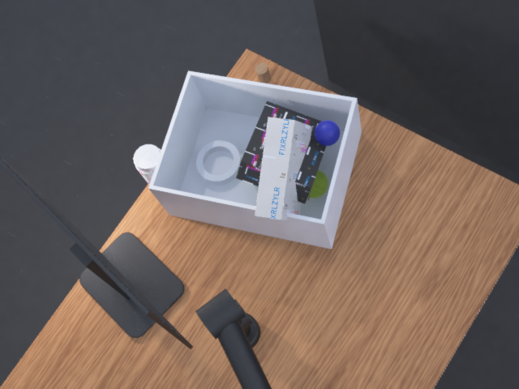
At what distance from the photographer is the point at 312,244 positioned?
1.864 meters

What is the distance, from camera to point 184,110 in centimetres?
190.2

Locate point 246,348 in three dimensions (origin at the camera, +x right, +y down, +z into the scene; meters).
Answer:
(-0.024, 0.271, 1.443)

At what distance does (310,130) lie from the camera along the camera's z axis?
1817 mm

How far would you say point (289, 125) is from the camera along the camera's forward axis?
66.08 inches

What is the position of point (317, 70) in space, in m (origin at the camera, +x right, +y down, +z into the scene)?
(0.196, -0.418, 2.771)

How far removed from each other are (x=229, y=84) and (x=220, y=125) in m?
0.161

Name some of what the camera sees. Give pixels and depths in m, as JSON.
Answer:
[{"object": "ball", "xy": [327, 133], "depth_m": 1.787}, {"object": "cylinder", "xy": [263, 73], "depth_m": 2.006}]

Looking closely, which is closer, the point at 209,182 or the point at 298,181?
the point at 298,181

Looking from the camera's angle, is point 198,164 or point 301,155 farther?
point 198,164

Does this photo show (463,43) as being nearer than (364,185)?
No

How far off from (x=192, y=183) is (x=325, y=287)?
0.415 meters

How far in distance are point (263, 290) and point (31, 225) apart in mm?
1184

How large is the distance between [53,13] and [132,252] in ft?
4.807

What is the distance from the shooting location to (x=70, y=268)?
2.658m

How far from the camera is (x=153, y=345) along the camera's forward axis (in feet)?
6.063

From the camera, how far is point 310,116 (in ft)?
6.328

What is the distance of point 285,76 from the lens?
6.715 feet
